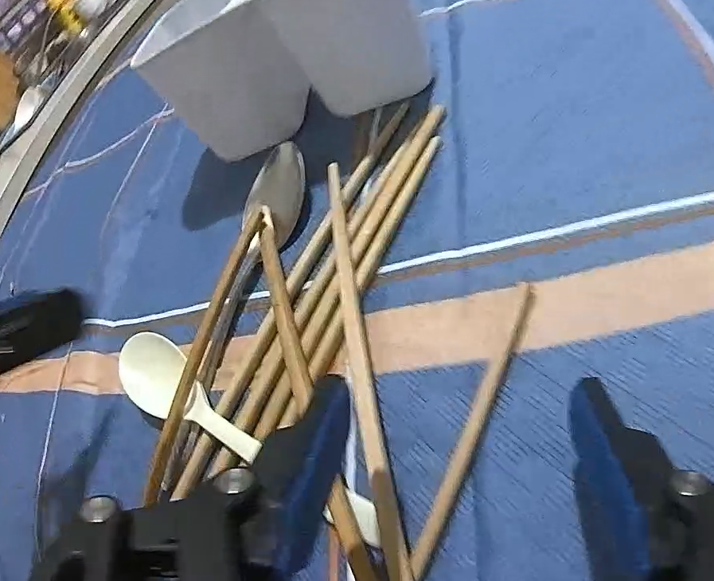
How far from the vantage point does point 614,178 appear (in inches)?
6.78

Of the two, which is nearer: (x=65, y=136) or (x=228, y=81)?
(x=228, y=81)

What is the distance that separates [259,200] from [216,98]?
67 mm

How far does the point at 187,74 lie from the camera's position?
234 millimetres

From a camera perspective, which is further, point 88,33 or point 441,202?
point 88,33

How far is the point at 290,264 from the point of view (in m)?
0.23

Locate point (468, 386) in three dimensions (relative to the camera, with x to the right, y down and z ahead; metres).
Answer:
(0.037, 0.033, 0.163)

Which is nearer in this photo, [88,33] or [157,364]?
[157,364]

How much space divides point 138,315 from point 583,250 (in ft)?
0.79

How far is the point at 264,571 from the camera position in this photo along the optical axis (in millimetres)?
70

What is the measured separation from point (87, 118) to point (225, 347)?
483 mm

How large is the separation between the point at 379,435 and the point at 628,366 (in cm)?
8.6

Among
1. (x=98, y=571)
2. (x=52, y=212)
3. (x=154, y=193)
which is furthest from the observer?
(x=52, y=212)

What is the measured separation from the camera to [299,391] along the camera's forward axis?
18.4cm

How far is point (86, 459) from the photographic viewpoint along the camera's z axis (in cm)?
23.8

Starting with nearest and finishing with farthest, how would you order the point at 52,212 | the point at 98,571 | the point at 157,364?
the point at 98,571, the point at 157,364, the point at 52,212

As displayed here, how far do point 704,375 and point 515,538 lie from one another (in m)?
0.08

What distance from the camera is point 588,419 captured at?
97 mm

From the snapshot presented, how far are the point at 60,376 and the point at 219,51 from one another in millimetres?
229

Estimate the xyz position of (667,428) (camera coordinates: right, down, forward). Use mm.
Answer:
(92, 44, 123)

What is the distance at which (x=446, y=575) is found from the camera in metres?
0.14

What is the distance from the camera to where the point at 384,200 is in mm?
217

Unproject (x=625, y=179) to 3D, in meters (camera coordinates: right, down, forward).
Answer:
(0.105, -0.044, 0.170)
